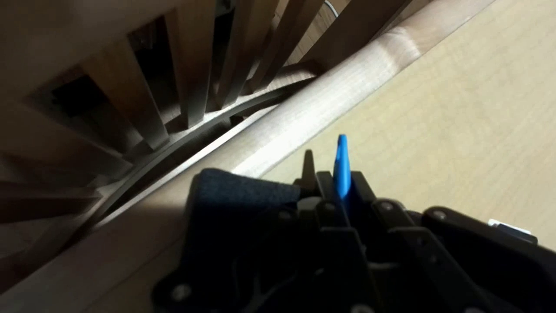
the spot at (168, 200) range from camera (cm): 17
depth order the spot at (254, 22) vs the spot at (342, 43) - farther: spot at (342, 43)
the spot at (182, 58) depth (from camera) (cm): 18
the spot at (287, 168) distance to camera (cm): 19
